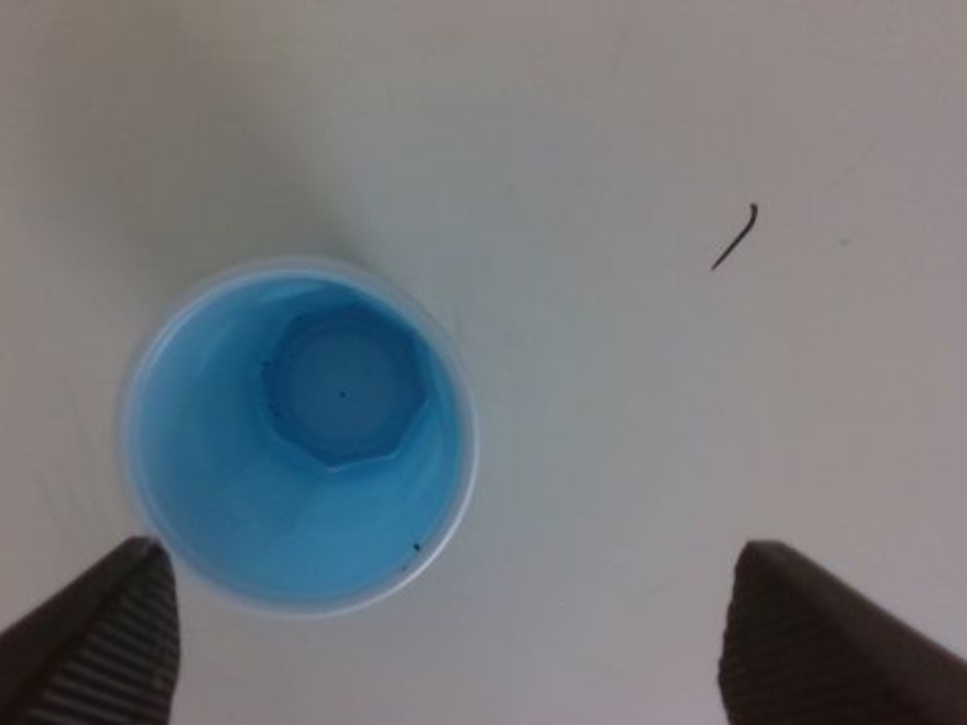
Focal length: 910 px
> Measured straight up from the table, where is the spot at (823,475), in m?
about 0.000 m
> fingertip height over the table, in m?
about 0.131 m
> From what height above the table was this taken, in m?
about 0.247 m
